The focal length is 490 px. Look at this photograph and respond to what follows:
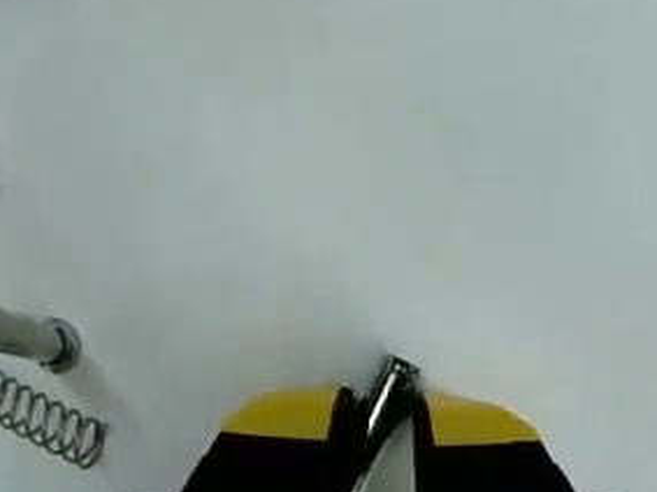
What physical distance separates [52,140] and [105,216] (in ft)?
0.14

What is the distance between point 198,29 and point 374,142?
0.273 feet

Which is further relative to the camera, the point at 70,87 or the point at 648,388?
the point at 70,87

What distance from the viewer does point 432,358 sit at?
0.13 m

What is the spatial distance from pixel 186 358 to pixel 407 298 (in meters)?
0.07

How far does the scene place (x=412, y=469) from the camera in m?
0.12

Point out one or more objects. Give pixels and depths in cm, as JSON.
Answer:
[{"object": "metal pin", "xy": [393, 374], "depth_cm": 12.9}]

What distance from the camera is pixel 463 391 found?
13.0 cm

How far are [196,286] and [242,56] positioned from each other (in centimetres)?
8.3

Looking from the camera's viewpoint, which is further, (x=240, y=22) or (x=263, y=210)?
(x=240, y=22)

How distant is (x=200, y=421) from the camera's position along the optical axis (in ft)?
0.42

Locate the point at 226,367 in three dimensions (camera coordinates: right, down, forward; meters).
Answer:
(-0.029, 0.035, 0.133)

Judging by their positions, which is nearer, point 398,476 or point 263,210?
point 398,476

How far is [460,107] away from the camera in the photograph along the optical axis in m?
0.16

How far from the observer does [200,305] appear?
13.9 cm

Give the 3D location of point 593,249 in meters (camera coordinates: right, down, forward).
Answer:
(0.084, 0.003, 0.142)

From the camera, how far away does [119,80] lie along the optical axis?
16.4 centimetres

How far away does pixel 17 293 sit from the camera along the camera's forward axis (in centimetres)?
13.9
